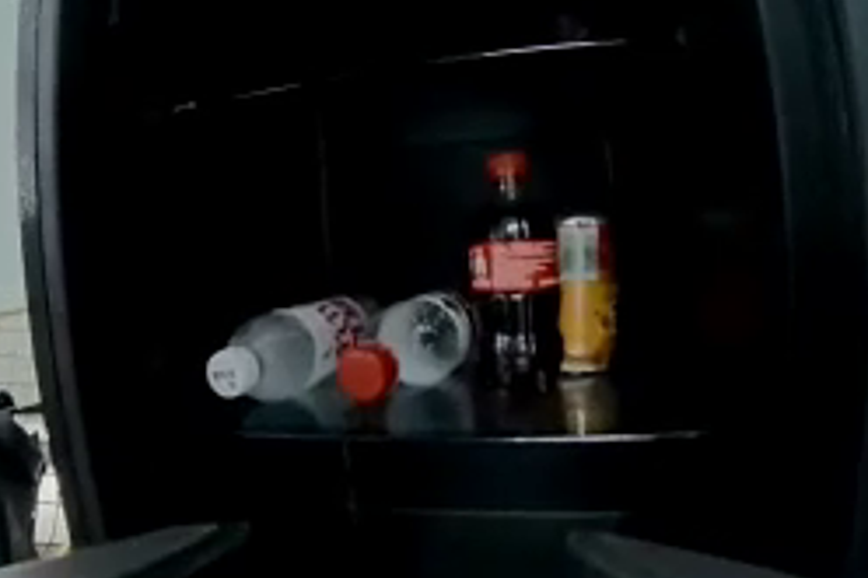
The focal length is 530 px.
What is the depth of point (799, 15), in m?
0.162
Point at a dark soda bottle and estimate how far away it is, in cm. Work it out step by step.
Position in the image: (519, 260)
Endpoints: (470, 269), (558, 269)
Size in the image = 558 - 470 = 88 px
True size ~ 5.9 cm
Distance from the camera = focal length * true size / size in the image = 530 * 5.9 / 88 = 35.5 cm
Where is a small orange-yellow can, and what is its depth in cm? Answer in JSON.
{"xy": [589, 246], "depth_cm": 38.9}
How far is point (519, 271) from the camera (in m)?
0.348
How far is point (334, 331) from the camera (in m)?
0.418
